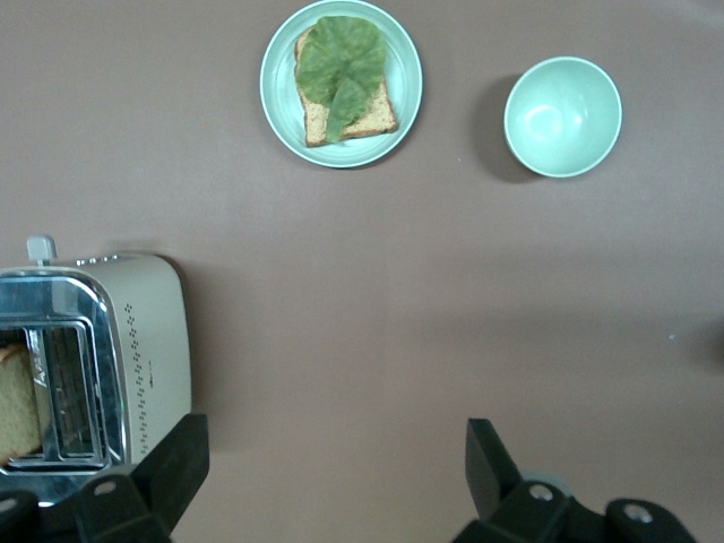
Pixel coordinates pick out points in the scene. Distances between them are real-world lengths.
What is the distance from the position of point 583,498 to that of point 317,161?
1.982ft

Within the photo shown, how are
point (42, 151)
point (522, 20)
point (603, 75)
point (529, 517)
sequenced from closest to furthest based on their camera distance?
point (529, 517) → point (603, 75) → point (522, 20) → point (42, 151)

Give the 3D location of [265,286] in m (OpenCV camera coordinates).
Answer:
(-0.136, 0.014, 0.597)

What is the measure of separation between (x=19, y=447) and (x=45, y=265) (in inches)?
7.30

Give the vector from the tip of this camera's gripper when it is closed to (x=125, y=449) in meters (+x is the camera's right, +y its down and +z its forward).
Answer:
(-0.238, 0.117, 0.285)

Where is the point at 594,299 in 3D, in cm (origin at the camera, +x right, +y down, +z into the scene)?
(30.9, 3.1, 58.9)

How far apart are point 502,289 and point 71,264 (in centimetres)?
51.8

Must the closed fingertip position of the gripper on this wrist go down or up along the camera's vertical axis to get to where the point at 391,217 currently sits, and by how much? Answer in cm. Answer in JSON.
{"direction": "up", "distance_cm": 14.0}

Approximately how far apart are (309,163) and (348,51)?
0.14 metres

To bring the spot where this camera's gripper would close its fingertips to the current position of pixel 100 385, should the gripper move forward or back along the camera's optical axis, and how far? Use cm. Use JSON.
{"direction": "forward", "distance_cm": 27.3}

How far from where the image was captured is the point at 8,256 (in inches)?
23.58

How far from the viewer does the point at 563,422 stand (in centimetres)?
61.4

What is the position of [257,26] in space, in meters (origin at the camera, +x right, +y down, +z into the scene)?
(-0.137, -0.315, 0.549)

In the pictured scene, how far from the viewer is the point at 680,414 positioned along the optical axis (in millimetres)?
608

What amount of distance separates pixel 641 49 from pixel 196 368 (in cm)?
71.9

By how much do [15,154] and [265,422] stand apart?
49.4cm

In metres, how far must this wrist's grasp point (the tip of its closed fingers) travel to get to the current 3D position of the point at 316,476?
0.53

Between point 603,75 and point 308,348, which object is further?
point 308,348

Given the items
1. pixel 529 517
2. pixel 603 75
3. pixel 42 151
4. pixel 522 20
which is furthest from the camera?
pixel 42 151

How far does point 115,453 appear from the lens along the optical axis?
1.476 ft

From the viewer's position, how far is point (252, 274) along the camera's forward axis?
1.952ft

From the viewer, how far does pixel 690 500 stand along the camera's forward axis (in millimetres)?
626

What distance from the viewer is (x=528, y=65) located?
1.801ft

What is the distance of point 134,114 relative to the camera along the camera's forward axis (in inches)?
22.37

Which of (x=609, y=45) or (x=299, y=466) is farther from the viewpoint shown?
(x=299, y=466)

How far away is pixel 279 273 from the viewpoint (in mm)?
594
